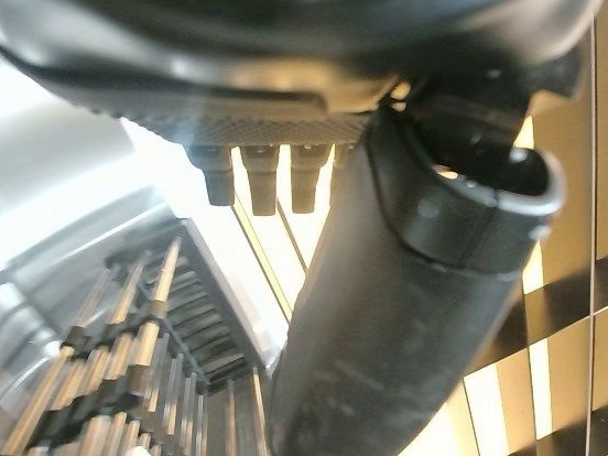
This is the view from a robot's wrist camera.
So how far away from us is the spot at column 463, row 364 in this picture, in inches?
2.3
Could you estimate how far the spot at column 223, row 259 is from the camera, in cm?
40.5
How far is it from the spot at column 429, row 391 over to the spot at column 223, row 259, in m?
0.366
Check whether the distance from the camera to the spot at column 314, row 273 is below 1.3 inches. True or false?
False
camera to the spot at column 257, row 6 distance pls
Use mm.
43
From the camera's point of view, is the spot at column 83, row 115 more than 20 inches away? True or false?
False
